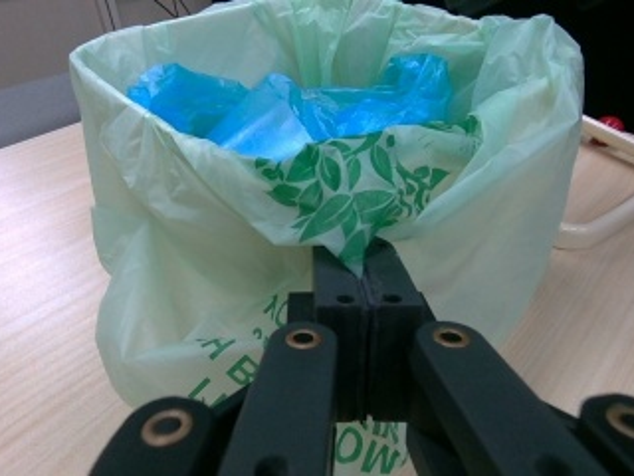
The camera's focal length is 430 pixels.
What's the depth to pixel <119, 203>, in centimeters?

16.1

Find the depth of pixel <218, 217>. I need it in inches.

4.4

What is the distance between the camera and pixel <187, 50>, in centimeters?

20.8

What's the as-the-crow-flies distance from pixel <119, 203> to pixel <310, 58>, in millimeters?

135

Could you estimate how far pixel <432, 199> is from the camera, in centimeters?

11.1

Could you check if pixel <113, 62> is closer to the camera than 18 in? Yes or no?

Yes

